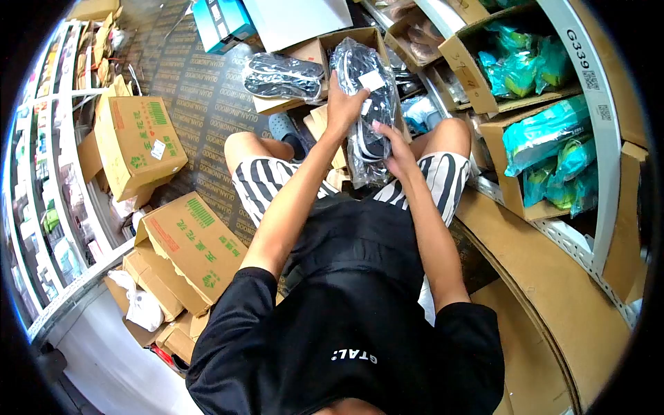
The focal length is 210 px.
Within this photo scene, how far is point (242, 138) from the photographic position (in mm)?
473

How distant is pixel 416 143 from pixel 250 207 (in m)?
0.516

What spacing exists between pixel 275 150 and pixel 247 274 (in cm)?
41.1

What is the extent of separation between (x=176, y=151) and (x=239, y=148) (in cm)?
87.2

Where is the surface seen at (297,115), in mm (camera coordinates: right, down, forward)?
(-183, -553, 1158)

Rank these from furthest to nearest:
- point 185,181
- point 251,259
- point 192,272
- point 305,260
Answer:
1. point 185,181
2. point 192,272
3. point 305,260
4. point 251,259

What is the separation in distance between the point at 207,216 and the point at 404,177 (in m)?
1.121

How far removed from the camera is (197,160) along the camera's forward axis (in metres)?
1.081

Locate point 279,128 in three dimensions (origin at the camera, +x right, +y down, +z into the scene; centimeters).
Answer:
(-22.8, -36.9, 90.8)

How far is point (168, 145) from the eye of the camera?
3.097 feet

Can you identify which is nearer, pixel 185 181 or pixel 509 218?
pixel 509 218

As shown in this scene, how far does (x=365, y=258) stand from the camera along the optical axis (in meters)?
0.468

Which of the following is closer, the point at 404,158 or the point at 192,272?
the point at 404,158

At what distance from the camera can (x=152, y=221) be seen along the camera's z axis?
2.552 feet

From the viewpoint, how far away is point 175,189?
1.165m

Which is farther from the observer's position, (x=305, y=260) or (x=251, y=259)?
(x=305, y=260)

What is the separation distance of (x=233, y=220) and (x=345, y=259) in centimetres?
92.0

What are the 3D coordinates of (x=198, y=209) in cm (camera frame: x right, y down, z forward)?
(-76.6, -0.2, 108.6)

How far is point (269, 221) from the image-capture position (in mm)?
348

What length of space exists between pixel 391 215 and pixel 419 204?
9.8 cm

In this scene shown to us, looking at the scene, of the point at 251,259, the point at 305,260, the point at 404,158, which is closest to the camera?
the point at 251,259

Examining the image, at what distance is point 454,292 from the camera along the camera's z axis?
0.317 meters

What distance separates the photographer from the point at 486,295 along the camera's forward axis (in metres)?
1.029
